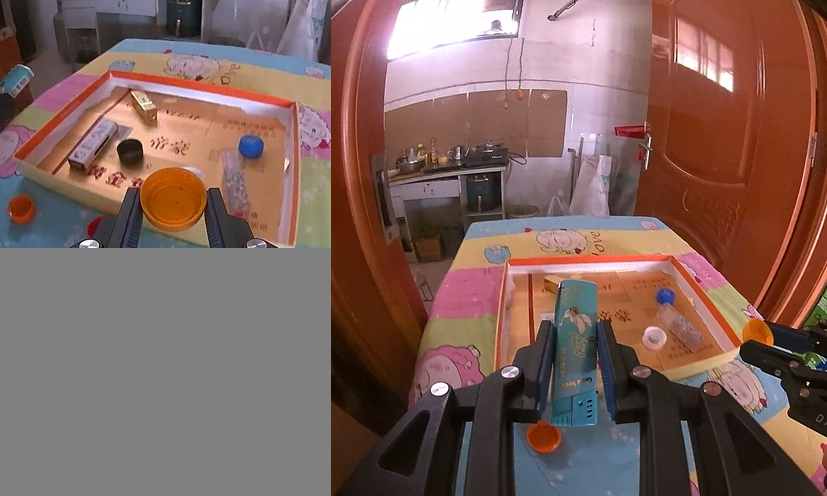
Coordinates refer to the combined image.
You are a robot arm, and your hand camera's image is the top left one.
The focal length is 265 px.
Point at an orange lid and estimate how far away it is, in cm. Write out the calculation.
Position in the image: (172, 203)
Edge pixels: (173, 167), (173, 232)
Size in the image = 232 − 167 = 65 px
Physical size ≈ 3.0 cm
Distance = focal length × physical size / size in the image = 265 × 3.0 / 65 = 12.2 cm
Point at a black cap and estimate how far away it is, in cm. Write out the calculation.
Position in the image: (129, 151)
Edge pixels: (129, 139), (131, 166)
Size in the image = √((131 − 129)² + (166 − 139)²) = 27 px
Physical size ≈ 3.1 cm
Distance = focal length × physical size / size in the image = 265 × 3.1 / 27 = 30.4 cm
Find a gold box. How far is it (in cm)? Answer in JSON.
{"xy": [144, 105], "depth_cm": 35.9}
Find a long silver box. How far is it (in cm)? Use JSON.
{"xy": [93, 145], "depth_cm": 30.1}
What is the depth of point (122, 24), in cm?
205.4
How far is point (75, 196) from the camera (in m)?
0.24
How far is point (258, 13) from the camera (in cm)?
190.8
